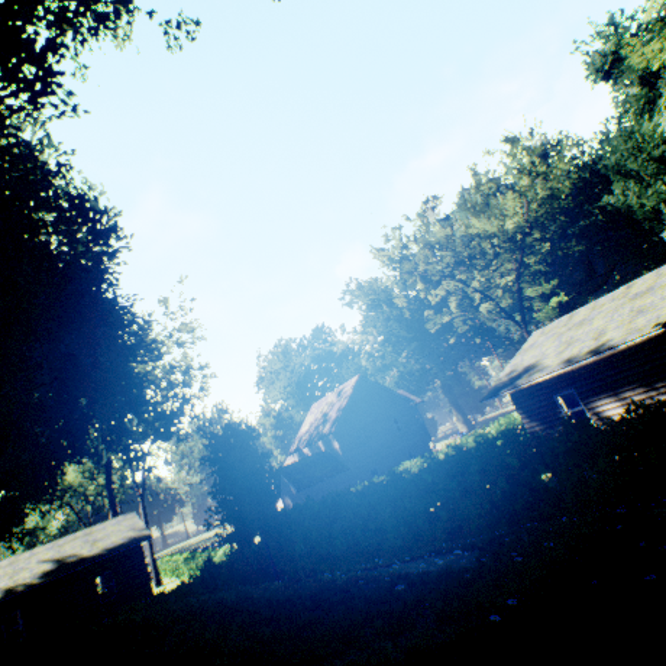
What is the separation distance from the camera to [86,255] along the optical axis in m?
21.3

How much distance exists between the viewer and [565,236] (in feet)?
210

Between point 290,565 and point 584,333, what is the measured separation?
56.5 ft

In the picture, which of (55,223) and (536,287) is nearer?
(55,223)

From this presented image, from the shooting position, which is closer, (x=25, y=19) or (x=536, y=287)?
(x=25, y=19)

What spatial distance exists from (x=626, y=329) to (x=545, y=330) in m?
7.49

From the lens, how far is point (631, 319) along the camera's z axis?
1810cm

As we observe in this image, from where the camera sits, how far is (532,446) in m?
12.8

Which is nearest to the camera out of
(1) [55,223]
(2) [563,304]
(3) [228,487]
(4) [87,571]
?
(1) [55,223]

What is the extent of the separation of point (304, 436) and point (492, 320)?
2322cm

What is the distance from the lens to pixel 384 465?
45964mm

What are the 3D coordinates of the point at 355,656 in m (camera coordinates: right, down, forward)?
(0.10, 1.55, 2.33)

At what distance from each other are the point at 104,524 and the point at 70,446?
7.31 m

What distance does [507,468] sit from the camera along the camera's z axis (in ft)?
39.1

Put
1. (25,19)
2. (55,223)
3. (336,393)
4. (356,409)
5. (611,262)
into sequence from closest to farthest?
(25,19), (55,223), (356,409), (336,393), (611,262)

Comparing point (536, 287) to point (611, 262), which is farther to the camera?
point (611, 262)

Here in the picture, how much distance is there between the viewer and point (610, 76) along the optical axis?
179 feet

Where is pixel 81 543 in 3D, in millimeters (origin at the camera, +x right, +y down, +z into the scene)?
(-17134, 14274, 31294)

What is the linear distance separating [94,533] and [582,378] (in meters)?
32.5

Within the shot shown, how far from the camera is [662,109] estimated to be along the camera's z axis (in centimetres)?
4672

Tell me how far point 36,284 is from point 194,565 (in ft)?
93.4

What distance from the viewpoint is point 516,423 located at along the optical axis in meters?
39.6

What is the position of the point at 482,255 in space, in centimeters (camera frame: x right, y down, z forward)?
(1173, -618, 3714)
